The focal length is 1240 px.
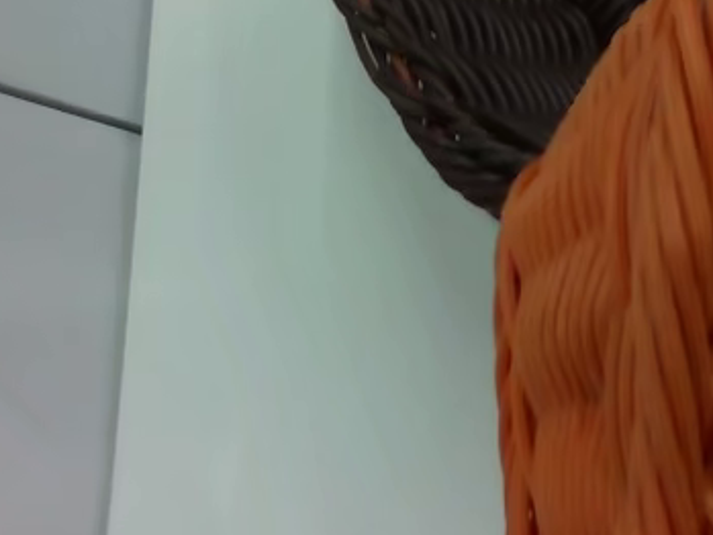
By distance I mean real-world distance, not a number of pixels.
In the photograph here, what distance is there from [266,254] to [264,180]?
30 millimetres

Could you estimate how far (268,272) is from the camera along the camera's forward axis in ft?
1.604

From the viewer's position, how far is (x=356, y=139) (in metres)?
0.469

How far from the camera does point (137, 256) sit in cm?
53.1

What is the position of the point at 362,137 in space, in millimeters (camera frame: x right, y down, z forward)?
(2, -49, 468)

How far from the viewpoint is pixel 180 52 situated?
528 mm

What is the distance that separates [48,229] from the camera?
497 millimetres

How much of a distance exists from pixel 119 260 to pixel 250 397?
0.302 ft

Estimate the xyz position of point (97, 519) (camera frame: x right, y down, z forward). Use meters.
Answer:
(-0.111, 0.108, 0.536)

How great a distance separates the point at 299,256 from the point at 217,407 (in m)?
0.072

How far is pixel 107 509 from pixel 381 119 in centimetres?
21.1

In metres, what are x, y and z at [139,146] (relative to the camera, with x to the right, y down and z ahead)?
(-0.094, -0.053, 0.535)

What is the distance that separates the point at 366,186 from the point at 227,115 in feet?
0.262

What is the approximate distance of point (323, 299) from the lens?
0.471 meters

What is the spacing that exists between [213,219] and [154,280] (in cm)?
4.1

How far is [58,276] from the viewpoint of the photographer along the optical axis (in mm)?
505

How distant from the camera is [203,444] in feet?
1.656

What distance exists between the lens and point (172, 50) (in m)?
0.530
